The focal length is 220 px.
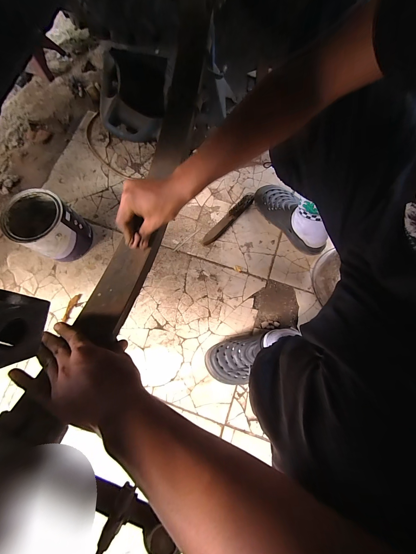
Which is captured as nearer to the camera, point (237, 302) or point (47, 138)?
point (237, 302)

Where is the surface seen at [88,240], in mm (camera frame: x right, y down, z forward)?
(-365, -113, 705)

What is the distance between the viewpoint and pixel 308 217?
0.565 meters

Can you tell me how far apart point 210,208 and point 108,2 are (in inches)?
29.45

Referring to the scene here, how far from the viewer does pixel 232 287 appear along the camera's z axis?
667 millimetres

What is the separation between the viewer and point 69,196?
0.753m

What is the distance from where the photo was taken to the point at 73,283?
686 millimetres

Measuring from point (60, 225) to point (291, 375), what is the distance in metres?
0.612

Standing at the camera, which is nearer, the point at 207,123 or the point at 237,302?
the point at 237,302

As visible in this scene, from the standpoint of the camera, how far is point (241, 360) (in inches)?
22.18

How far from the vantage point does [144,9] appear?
76.7 centimetres

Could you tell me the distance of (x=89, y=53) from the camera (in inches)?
35.37

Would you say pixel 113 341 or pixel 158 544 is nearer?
pixel 158 544

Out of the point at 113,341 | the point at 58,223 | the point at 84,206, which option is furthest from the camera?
the point at 84,206

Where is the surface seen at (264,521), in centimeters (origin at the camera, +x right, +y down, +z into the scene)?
(3.5, 15.0, 14.1)

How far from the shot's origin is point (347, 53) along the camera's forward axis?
0.804ft

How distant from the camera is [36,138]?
0.785m

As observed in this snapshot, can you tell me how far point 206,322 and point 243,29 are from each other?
1144mm

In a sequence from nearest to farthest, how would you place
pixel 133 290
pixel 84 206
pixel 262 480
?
pixel 262 480 < pixel 133 290 < pixel 84 206

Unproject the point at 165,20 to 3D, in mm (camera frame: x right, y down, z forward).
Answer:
(-160, -987, 835)

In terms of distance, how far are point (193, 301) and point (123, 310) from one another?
0.307 meters

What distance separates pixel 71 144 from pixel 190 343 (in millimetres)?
803

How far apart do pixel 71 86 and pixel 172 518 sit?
117.5cm
